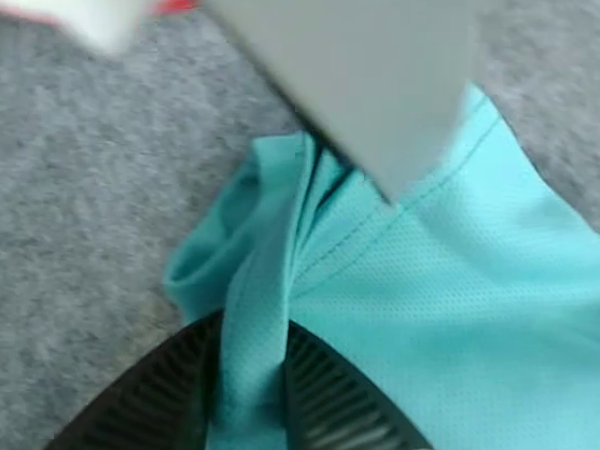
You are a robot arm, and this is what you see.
I need to know: is point (210, 235) nearer the camera than point (276, 346) is? Reply YES or NO.
Answer: NO.
Tell me which of point (101, 257) and point (456, 426) sits nearer to the lens. Reply in plain English.
Answer: The nearer one is point (456, 426).
Which is the more faraway one, point (91, 411) or point (311, 168)? Reply in plain English.
Answer: The farther one is point (311, 168).
Compute the depth of point (52, 84) in camera coordinates. Reply in plain English.
Answer: Point (52, 84) sits about 17.2 cm away.
What's the as-the-crow-flies distance from point (101, 257) to point (456, 426)? Reply in plain English.
Answer: They're about 12.1 cm apart.
